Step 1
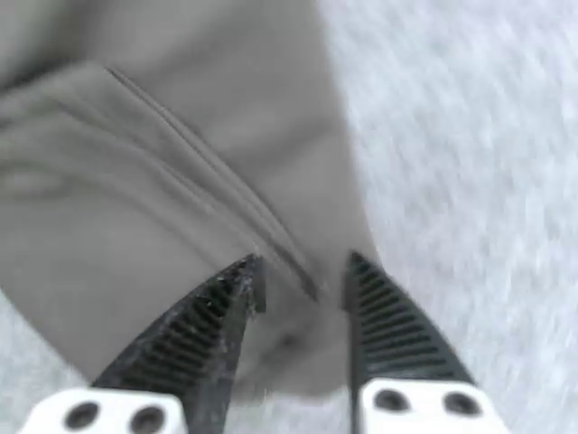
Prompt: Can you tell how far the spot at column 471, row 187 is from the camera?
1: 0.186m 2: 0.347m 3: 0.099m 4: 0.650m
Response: 1: 0.186m

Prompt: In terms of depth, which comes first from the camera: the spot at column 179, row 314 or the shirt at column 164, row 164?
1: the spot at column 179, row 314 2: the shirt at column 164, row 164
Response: 1: the spot at column 179, row 314

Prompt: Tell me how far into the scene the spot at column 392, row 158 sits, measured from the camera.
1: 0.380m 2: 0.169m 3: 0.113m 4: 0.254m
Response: 2: 0.169m

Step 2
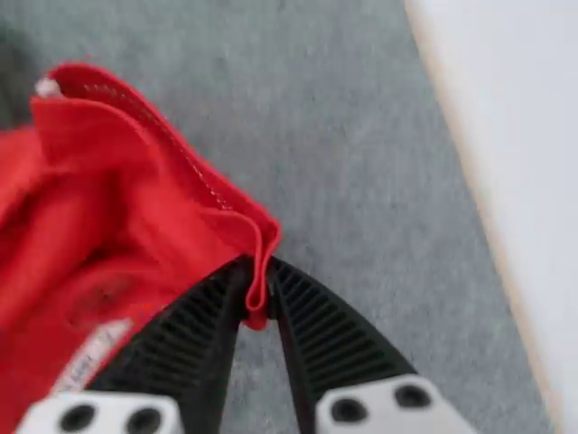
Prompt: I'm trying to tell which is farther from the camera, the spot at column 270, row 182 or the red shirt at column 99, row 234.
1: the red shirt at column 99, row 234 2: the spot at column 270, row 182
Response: 2: the spot at column 270, row 182

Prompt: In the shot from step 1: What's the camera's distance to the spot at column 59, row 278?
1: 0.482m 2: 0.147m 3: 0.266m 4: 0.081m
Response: 2: 0.147m

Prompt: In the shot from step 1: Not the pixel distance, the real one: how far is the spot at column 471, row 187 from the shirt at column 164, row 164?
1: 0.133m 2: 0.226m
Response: 1: 0.133m

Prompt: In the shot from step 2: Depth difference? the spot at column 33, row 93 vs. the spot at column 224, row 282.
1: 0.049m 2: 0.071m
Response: 2: 0.071m

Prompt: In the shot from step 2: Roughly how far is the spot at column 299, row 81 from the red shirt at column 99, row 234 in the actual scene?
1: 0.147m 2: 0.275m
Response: 1: 0.147m

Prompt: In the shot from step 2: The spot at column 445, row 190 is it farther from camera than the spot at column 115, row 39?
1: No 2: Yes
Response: 2: Yes

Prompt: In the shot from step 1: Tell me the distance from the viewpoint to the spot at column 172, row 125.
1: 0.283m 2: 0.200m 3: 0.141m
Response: 3: 0.141m

